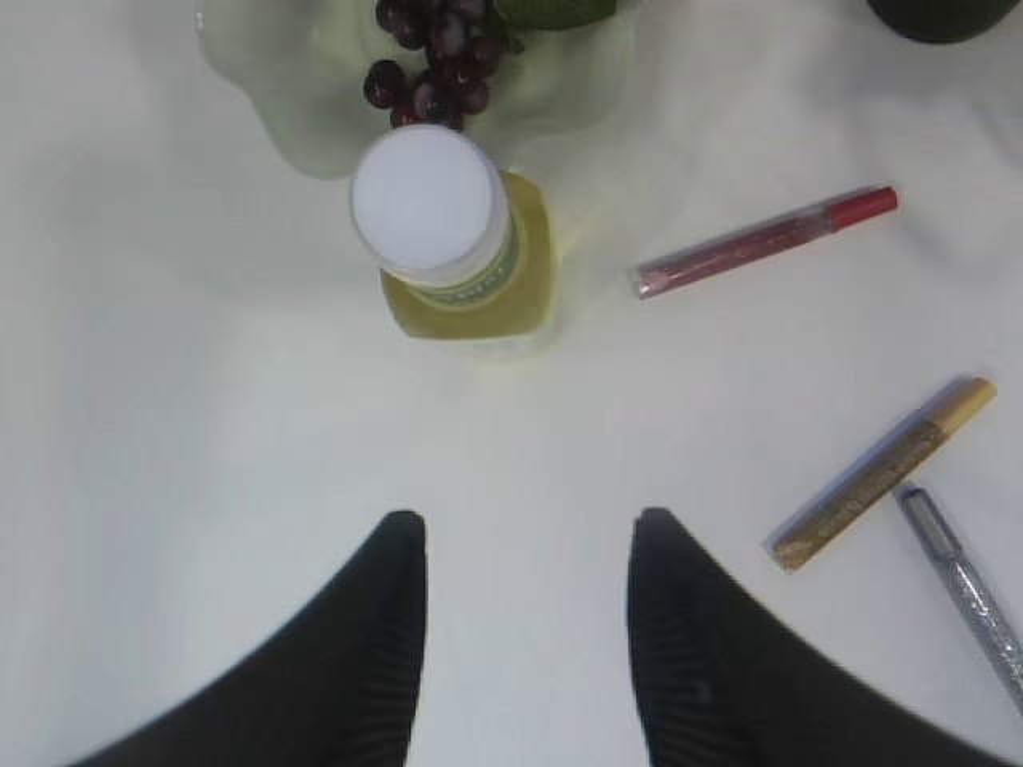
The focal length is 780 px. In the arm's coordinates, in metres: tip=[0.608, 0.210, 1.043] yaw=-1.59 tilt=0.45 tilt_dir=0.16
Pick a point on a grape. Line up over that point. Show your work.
Grape: at (386, 79)
Spot straight below the gripper: (564, 459)
Offset right in the image ≈ -0.086 m
Offset up in the image ≈ 0.184 m
Image right, in the arm's axes = (cos(yaw), sin(yaw)) = (cos(-1.59), sin(-1.59)) = (-0.019, -1.000)
Image up, in the arm's axes = (-sin(yaw), cos(yaw)) = (1.000, -0.019)
Move = offset right × image right + offset up × image up = -0.086 × (-0.019, -1.000) + 0.184 × (1.000, -0.019) = (0.186, 0.083) m
New position = tip + move = (0.608, 0.210) + (0.186, 0.083) = (0.794, 0.293) m
Length of the move = √(0.186² + 0.083²) = 0.204 m
Lined up to begin with (within 0.02 m)? 0.204 ≥ 0.02, so no
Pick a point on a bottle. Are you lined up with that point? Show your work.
Bottle: at (456, 230)
Spot straight below the gripper: (564, 459)
Offset right in the image ≈ -0.023 m
Offset up in the image ≈ 0.069 m
Image right, in the arm's axes = (cos(yaw), sin(yaw)) = (cos(-1.59), sin(-1.59)) = (-0.019, -1.000)
Image up, in the arm's axes = (-sin(yaw), cos(yaw)) = (1.000, -0.019)
Move = offset right × image right + offset up × image up = -0.023 × (-0.019, -1.000) + 0.069 × (1.000, -0.019) = (0.069, 0.022) m
New position = tip + move = (0.608, 0.210) + (0.069, 0.022) = (0.677, 0.232) m
Length of the move = √(0.069² + 0.022²) = 0.072 m
Lined up (within 0.02 m)? 0.072 ≥ 0.02, so no
